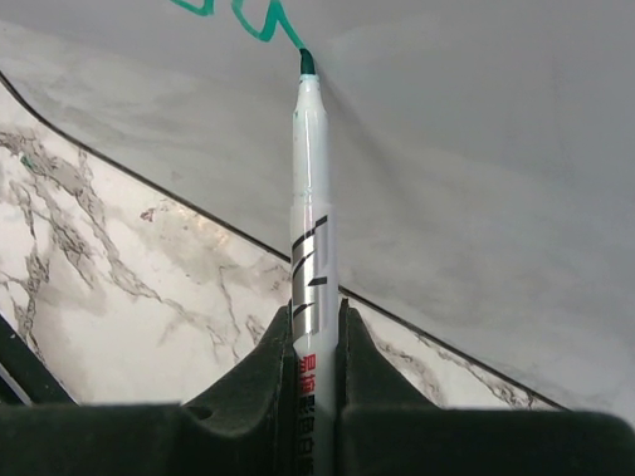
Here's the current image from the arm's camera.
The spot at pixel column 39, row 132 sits 29 cm from the camera.
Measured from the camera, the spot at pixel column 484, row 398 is 26 cm away.
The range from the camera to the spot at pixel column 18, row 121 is 29 cm.
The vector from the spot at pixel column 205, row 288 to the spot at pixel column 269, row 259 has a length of 4 cm.
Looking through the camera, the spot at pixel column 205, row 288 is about 28 cm away.
